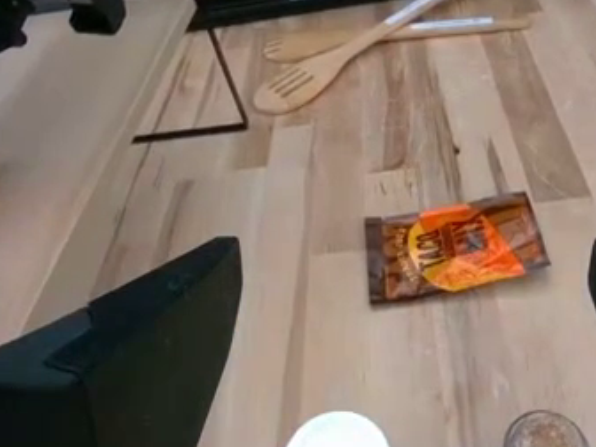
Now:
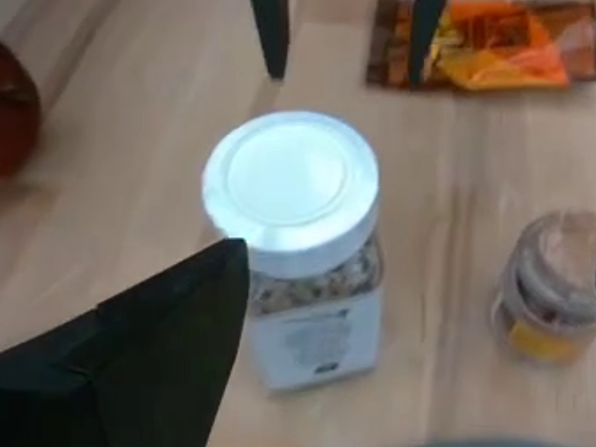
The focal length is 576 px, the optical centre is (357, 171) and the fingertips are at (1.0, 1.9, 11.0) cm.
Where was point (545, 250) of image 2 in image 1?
out of view
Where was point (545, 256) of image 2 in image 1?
out of view
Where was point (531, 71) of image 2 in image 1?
[494, 269]
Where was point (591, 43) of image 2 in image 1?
[534, 236]
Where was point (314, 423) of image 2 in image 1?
out of view
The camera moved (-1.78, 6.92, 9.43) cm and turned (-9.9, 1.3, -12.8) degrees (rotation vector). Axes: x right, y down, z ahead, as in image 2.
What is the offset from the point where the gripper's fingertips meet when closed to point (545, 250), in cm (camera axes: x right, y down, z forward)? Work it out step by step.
In image 1: out of view, so can't triangulate
Depth by eye ~ 19.0 cm
Right of the camera = (x - centre x) * depth / focal length = (545 - 357) * 19.0 / 576 = 6.2 cm
Down from the camera = (y - centre y) * depth / focal length = (250 - 171) * 19.0 / 576 = 2.6 cm
Offset = (right, down, depth) - fingertips = (6.2, 2.6, 19.0) - (1.0, 1.9, 11.0) = (5.2, 0.7, 8.0) cm
Would the fingertips close on that exact spot? no
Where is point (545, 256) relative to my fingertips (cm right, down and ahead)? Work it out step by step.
In image 1: out of view, so can't triangulate
Depth by eye ~ 18.9 cm
Right of the camera = (x - centre x) * depth / focal length = (545 - 357) * 18.9 / 576 = 6.2 cm
Down from the camera = (y - centre y) * depth / focal length = (256 - 171) * 18.9 / 576 = 2.8 cm
Offset = (right, down, depth) - fingertips = (6.2, 2.8, 18.9) - (1.0, 1.9, 11.0) = (5.2, 0.9, 7.9) cm
Would the fingertips close on that exact spot? no
